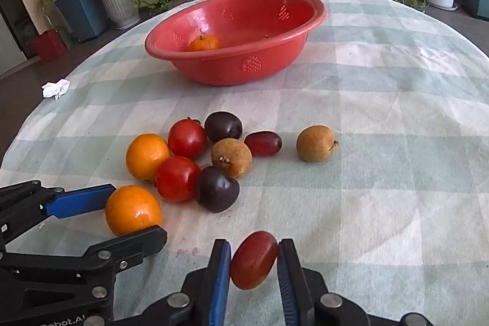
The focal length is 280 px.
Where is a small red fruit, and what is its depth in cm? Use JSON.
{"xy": [176, 179], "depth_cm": 18.0}
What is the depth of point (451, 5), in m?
1.37
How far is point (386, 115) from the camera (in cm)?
21.1
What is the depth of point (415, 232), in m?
0.15
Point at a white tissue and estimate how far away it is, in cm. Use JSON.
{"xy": [58, 88], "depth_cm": 35.3}
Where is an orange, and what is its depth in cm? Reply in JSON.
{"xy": [132, 209], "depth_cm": 16.2}
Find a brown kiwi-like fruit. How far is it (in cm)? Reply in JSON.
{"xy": [232, 154], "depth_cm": 18.6}
